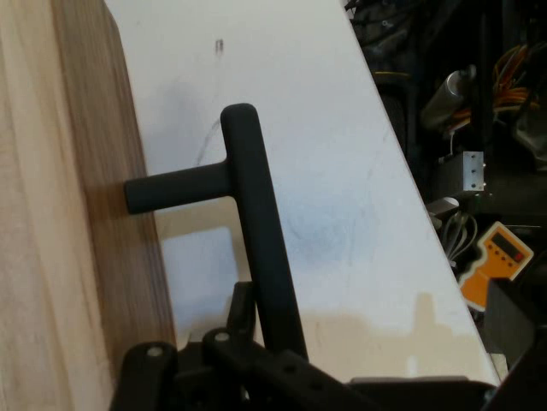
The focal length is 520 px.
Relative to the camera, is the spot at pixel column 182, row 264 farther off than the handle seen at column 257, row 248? yes
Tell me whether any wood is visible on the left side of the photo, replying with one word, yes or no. Yes
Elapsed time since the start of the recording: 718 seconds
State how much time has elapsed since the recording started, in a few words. 718 seconds
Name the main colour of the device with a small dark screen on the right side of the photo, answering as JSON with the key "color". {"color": "orange"}
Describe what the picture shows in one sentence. A black T-shaped handle sticks out from a wooden piece above a white surface, with black gripper parts at the bottom and cables and an orange device in the background on the right.
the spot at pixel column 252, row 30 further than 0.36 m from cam no
